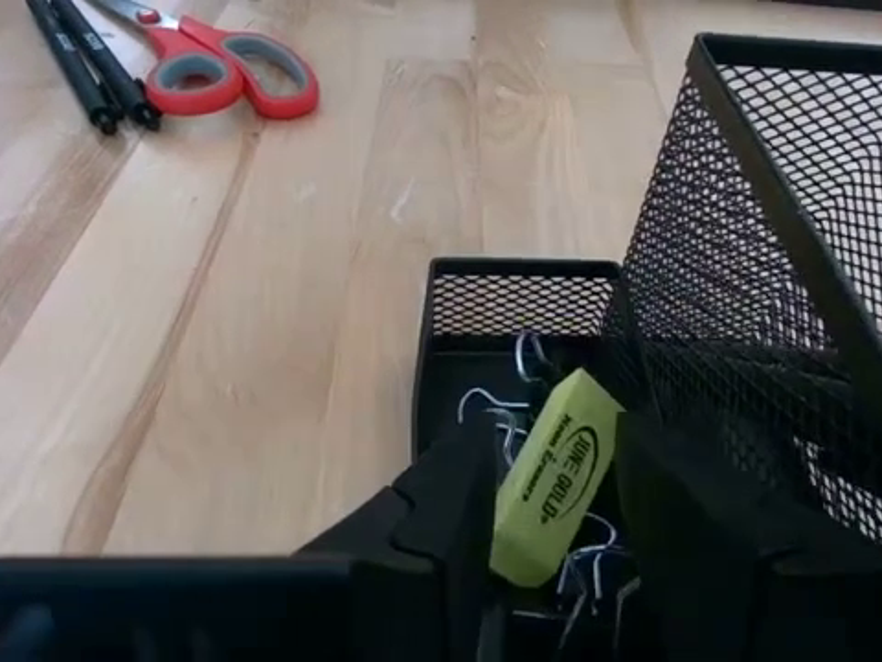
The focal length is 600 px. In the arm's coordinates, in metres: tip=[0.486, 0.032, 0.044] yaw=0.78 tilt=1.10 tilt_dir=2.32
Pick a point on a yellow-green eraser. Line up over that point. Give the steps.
Yellow-green eraser: at (552, 477)
Spot straight below the gripper: (531, 509)
Gap right in the picture ≈ 0.005 m
Gap up in the picture ≈ 0.008 m
Picture right, in the arm's axes = (cos(yaw), sin(yaw)) = (cos(0.78), sin(0.78)) = (0.711, 0.703)
Picture up, in the arm's axes = (-sin(yaw), cos(yaw)) = (-0.703, 0.711)
Move = gap right · picture right + gap up · picture up = 0.005 · (0.711, 0.703) + 0.008 · (-0.703, 0.711) = (-0.002, 0.009) m
New position = tip + move = (0.486, 0.032) + (-0.002, 0.009) = (0.484, 0.041) m
Distance to move = √((-0.002)² + 0.009²) = 0.009 m
Already lined up (within 0.02 m)? 0.009 < 0.02, so yes
